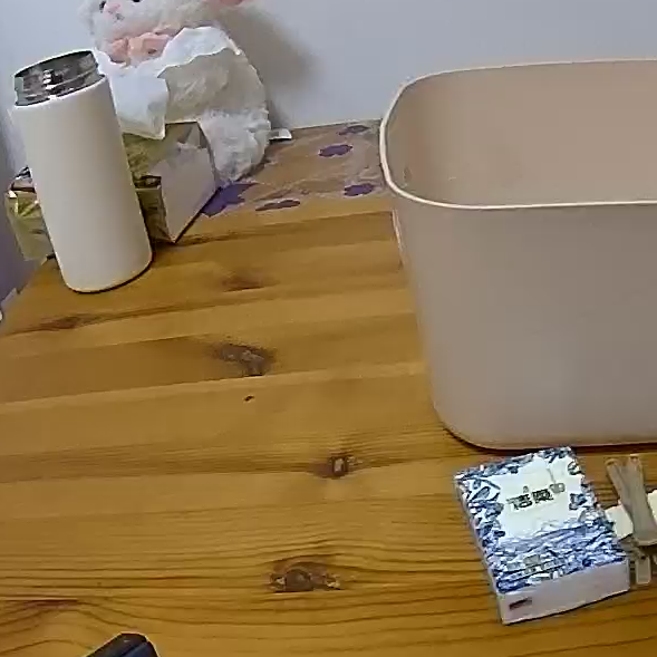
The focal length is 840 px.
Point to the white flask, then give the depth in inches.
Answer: (x=83, y=181), 19.0in
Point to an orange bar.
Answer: I can't see the orange bar here.
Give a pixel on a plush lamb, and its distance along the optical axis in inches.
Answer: (x=172, y=36), 23.4in
